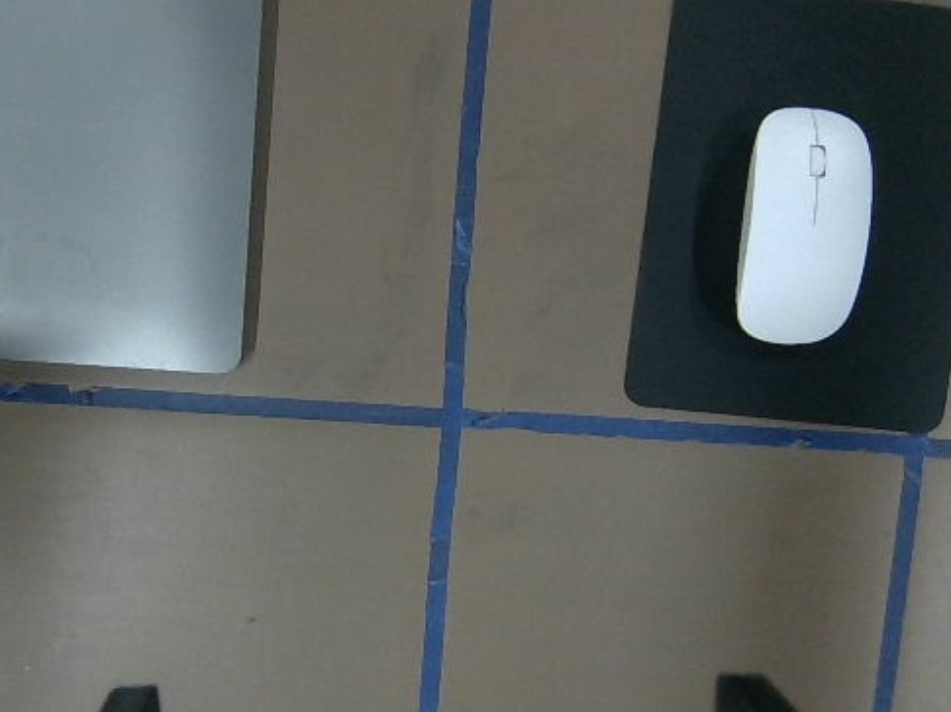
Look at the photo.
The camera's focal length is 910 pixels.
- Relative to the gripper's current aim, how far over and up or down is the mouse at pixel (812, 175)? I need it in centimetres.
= right by 19.5, up by 11.9
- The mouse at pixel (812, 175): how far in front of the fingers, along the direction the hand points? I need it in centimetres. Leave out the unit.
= 27.9
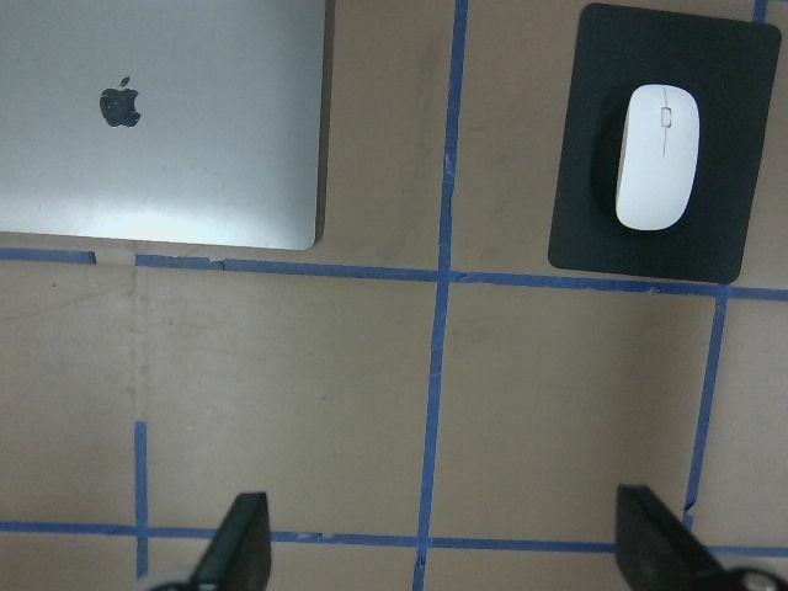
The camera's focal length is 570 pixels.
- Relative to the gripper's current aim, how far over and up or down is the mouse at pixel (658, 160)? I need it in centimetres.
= right by 18.7, up by 12.9
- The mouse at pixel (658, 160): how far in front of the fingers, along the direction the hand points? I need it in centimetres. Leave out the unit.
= 29.3
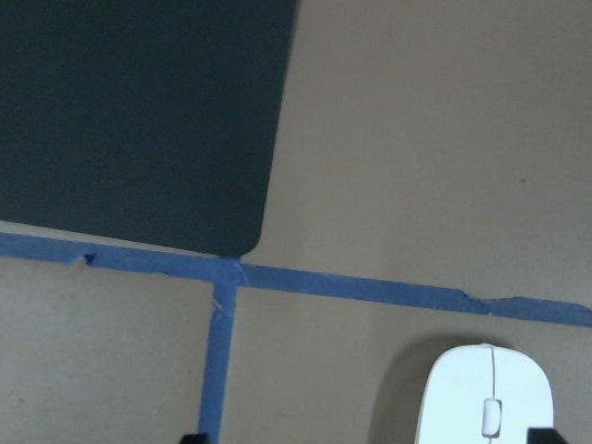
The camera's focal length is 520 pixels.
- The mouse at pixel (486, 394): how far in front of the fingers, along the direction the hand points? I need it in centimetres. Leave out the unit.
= 5.2
